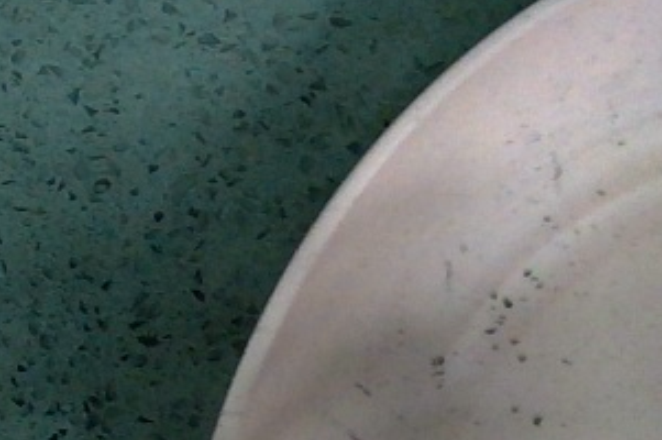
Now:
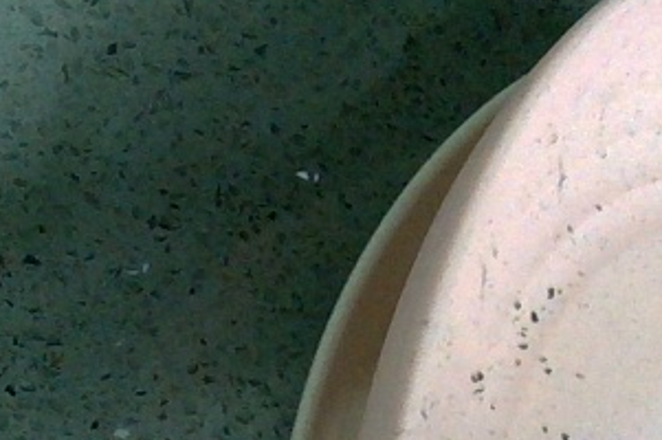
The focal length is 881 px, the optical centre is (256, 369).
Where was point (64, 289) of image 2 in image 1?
out of view
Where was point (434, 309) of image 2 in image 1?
moved
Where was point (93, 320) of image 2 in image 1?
out of view
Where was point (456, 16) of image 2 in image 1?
out of view
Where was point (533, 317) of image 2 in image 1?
moved
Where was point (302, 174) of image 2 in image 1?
out of view
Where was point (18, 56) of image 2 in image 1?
out of view
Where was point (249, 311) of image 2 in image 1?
out of view
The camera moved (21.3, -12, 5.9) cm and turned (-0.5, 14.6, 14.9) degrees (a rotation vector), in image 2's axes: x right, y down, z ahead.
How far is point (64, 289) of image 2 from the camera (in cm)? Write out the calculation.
Match in image 1: out of view, so can't triangulate
Estimated depth ≈ 16.3 cm
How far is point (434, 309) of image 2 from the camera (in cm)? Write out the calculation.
Match in image 1: it moved, so can't triangulate
Estimated depth ≈ 8.9 cm
